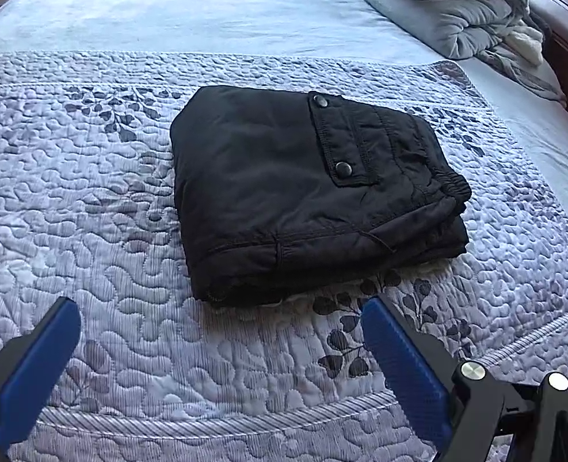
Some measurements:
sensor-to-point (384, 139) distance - 38.7 centimeters
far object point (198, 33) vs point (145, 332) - Point (198, 33)
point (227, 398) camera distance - 27.0 centimeters
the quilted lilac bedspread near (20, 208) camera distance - 31.2 centimeters
